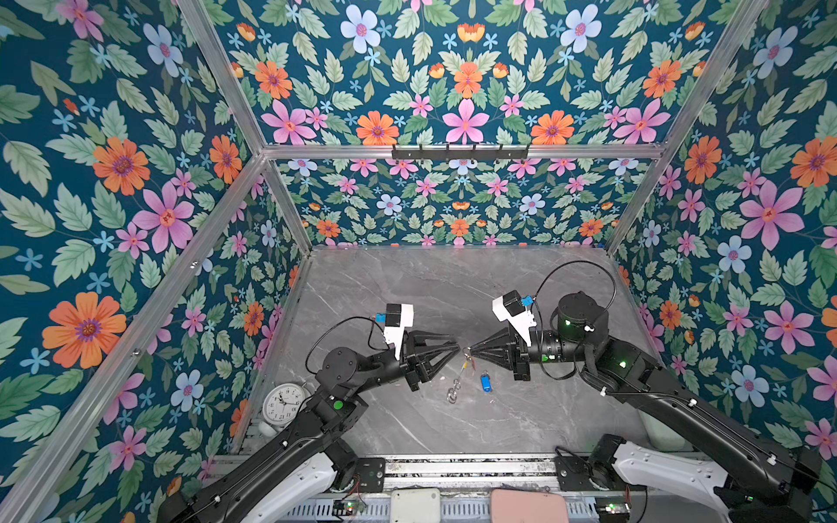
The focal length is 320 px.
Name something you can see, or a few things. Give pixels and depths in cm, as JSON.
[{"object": "white alarm clock", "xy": [282, 402], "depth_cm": 82.6}, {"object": "pink plastic box", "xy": [504, 503], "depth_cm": 70.2}, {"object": "white plastic box", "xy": [404, 503], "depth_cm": 70.5}]
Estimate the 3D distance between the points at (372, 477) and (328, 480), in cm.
14.9
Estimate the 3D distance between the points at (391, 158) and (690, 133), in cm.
83.7
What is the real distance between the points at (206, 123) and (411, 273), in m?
0.694
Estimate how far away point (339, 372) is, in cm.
49.3
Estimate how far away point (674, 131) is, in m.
0.897
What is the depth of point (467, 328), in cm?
100.6
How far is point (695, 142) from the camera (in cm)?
86.5
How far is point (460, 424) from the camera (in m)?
0.834
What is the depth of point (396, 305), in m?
0.542
